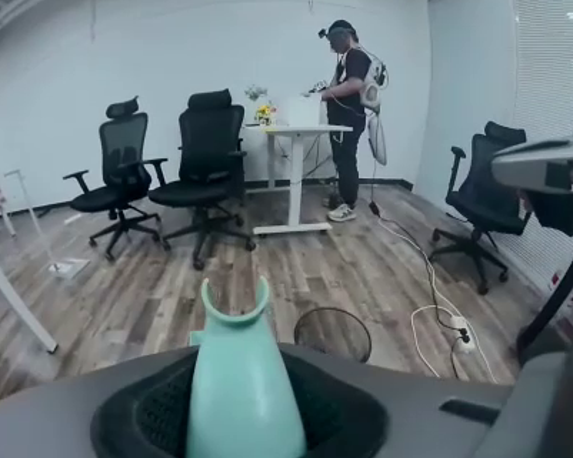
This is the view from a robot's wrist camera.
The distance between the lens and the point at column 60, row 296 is 0.9 metres.
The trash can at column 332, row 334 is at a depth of 0.8 metres.
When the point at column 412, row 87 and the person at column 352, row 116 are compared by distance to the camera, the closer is the person at column 352, row 116.
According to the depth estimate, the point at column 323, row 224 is 1.7 metres from the camera.
